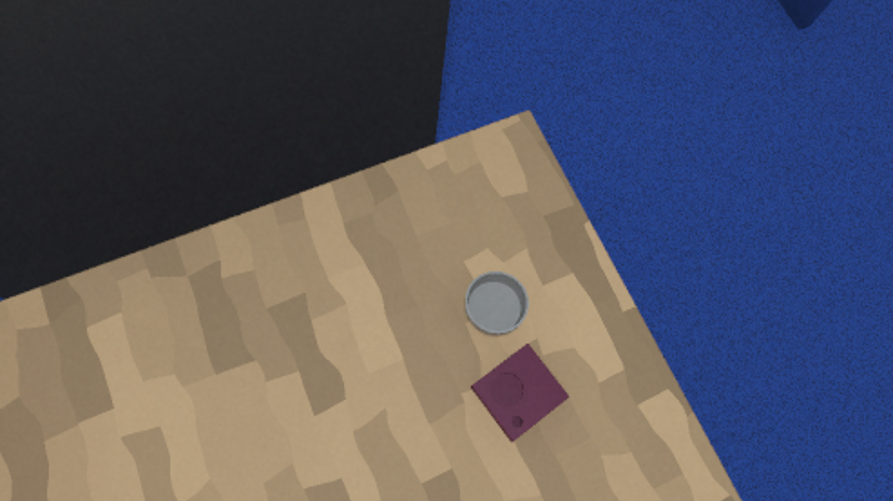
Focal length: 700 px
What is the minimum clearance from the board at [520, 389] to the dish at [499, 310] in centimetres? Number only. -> 1.8
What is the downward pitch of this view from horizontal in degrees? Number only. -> 70
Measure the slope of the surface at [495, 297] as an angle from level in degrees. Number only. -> 0
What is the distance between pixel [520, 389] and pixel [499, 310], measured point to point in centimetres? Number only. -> 8.2
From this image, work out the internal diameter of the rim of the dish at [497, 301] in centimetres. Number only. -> 5.8
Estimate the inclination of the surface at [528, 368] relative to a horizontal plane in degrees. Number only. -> 1
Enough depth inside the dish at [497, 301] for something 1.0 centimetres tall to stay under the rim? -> yes
